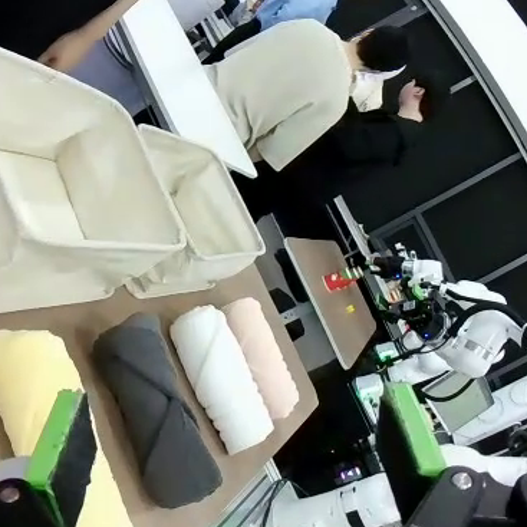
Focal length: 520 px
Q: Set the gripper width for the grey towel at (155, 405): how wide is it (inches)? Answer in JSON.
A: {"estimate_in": 2.7}
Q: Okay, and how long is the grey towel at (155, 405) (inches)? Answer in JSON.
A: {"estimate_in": 8.0}
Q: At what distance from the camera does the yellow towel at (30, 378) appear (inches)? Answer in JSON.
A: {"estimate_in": 15.7}
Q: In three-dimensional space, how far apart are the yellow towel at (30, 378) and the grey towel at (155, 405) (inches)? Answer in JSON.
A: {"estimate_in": 6.4}
